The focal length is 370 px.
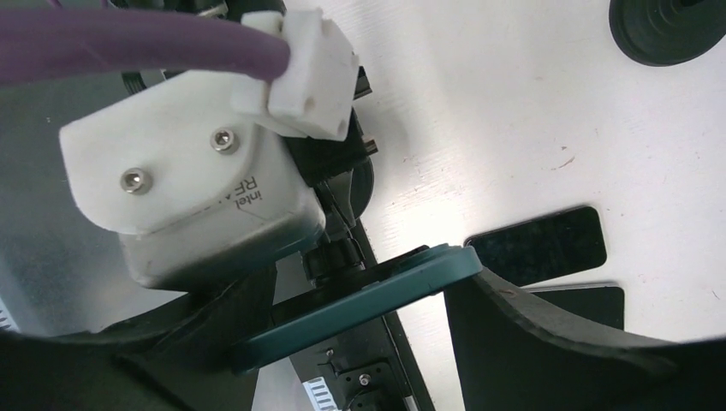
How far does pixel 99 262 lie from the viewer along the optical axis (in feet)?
1.515

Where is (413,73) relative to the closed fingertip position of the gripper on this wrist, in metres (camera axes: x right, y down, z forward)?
(0.053, -0.161, 0.240)

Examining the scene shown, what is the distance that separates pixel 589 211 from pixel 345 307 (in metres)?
0.397

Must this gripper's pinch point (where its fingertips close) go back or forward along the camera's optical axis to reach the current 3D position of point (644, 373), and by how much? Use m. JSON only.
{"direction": "back", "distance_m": 0.118}

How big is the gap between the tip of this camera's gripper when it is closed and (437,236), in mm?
288

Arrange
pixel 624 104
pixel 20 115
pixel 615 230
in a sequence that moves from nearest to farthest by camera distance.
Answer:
1. pixel 624 104
2. pixel 615 230
3. pixel 20 115

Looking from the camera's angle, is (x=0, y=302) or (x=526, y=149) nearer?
(x=526, y=149)

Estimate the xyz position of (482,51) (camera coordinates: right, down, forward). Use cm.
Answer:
(12.3, -16.2, 38.0)

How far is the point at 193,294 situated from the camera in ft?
0.342

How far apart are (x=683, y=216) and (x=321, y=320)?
474 millimetres

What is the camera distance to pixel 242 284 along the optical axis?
10.0 cm

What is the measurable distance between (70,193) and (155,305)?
170 millimetres

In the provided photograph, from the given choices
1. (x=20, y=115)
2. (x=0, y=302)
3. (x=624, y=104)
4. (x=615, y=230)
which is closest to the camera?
(x=624, y=104)

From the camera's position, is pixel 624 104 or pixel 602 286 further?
pixel 602 286

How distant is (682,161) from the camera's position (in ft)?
1.271

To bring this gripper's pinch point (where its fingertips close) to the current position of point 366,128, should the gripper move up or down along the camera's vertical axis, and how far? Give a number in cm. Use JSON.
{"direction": "up", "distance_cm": 10.5}

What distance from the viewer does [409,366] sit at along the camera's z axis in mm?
455

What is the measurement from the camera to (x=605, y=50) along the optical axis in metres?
0.371

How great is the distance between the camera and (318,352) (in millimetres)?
457

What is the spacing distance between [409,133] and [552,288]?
0.793 ft

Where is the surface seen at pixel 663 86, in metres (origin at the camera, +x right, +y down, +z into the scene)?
(0.306, -0.125, 0.374)

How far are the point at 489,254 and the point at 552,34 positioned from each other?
0.783ft

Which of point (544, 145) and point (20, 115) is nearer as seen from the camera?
point (544, 145)

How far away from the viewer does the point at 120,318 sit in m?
0.475

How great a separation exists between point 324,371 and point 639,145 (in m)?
0.442

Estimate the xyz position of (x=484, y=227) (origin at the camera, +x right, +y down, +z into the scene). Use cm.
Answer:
(13.6, 2.1, 41.8)

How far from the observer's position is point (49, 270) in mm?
469
